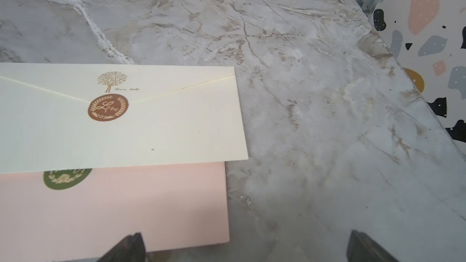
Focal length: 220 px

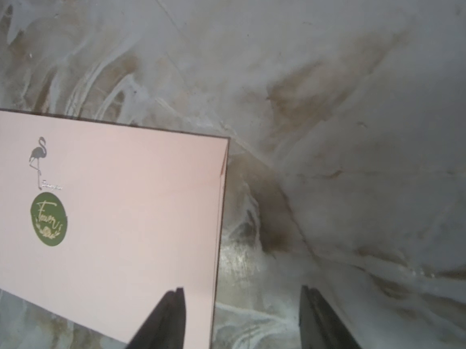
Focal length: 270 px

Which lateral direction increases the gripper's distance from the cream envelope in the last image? right
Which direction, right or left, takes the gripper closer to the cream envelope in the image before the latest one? left
